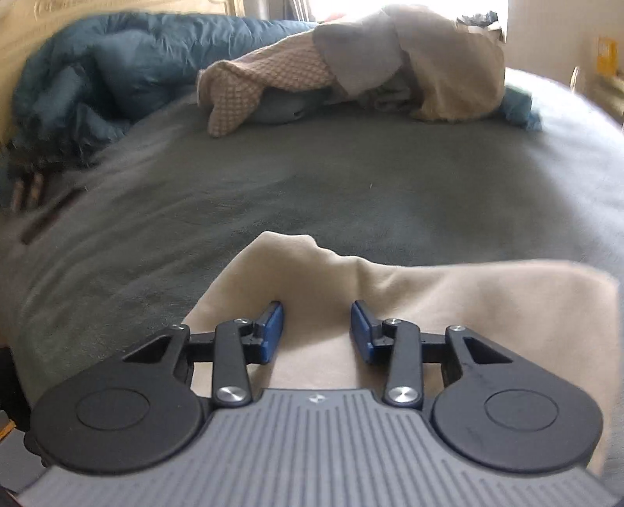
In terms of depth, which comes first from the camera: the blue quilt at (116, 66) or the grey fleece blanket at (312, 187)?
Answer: grey fleece blanket
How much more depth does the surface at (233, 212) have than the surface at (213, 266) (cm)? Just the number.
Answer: 5.7
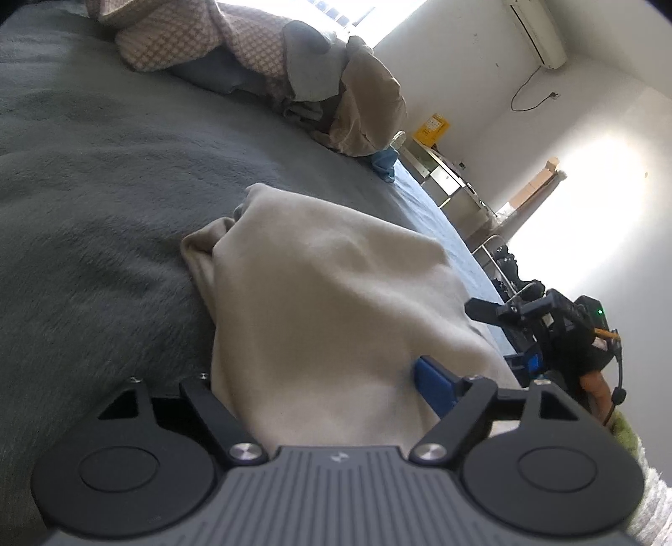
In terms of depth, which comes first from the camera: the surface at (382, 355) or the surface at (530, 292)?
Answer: surface at (382, 355)
